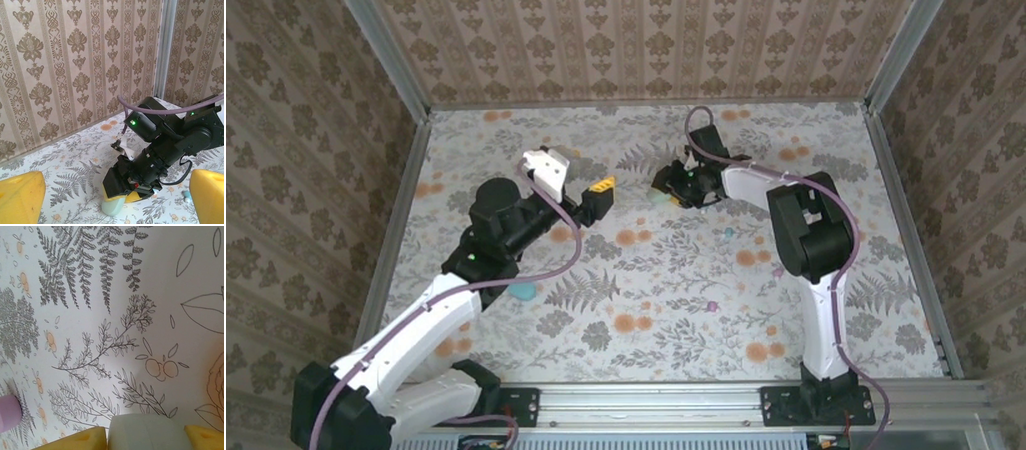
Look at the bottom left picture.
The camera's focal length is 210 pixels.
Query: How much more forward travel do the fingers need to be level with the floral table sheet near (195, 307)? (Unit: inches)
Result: Roughly 0.6 in ahead of the tips.
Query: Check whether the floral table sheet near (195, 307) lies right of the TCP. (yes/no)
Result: yes
